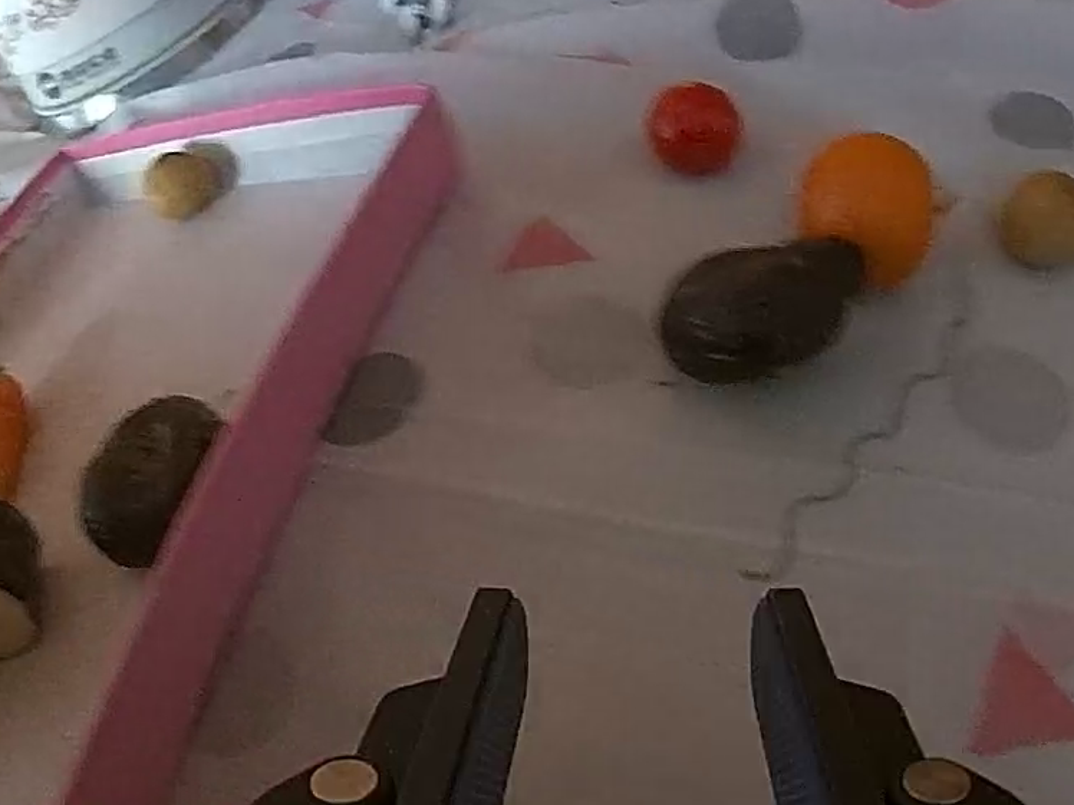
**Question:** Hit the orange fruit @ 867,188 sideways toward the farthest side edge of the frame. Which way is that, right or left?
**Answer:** left

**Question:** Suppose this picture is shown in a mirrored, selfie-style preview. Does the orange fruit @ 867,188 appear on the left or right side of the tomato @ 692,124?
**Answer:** left

